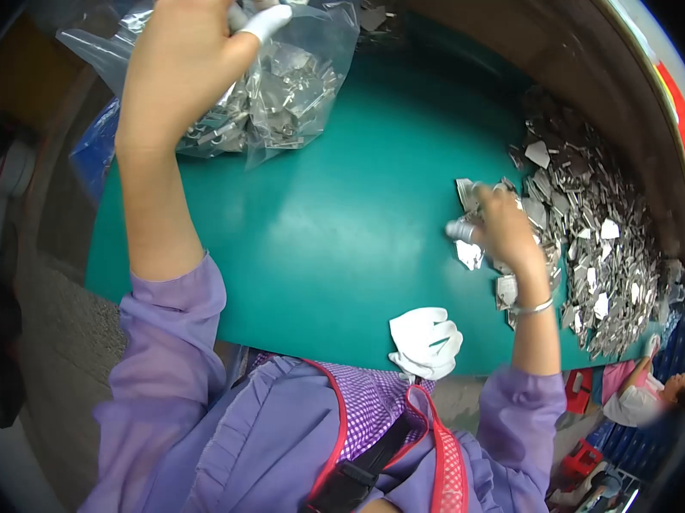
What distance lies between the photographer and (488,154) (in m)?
0.376

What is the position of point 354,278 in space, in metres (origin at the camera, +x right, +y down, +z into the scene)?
(0.015, 0.028, 0.330)

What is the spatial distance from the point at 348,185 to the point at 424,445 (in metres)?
0.305

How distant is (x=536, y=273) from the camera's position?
0.733ft

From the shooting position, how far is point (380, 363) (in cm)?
33.0

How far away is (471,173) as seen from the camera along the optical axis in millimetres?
367

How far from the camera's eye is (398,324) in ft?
1.068

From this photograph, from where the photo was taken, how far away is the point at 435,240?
1.154 feet

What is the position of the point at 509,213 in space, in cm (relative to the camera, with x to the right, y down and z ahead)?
(19.1, -5.0, 25.5)

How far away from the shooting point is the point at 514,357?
26.8 cm

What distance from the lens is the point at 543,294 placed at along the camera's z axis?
0.740 ft

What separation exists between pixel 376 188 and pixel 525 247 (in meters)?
0.201

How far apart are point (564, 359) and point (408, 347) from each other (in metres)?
0.462

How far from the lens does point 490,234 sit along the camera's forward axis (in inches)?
10.48

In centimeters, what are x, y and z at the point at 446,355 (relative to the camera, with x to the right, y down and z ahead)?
(14.8, 13.8, 33.2)
